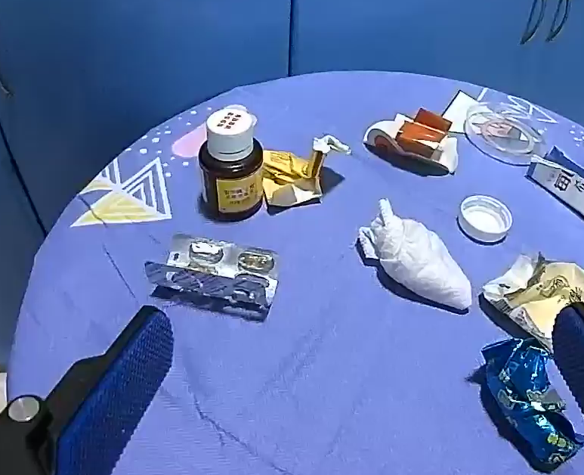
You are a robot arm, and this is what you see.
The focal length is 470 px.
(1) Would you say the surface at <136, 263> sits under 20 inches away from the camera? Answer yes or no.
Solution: yes
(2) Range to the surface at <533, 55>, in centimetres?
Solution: 60.0
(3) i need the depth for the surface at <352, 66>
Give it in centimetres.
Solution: 55.0
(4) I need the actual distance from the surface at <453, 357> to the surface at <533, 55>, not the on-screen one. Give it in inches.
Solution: 21.9
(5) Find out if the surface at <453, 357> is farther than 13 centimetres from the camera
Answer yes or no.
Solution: yes
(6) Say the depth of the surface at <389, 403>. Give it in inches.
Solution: 9.4
